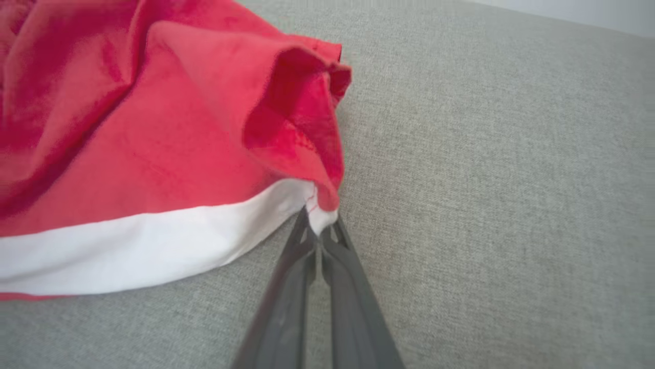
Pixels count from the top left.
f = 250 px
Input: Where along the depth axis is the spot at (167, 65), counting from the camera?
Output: around 11.1 centimetres
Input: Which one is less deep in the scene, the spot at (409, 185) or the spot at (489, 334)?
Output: the spot at (489, 334)
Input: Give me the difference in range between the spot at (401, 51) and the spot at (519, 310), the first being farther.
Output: around 7.5 centimetres
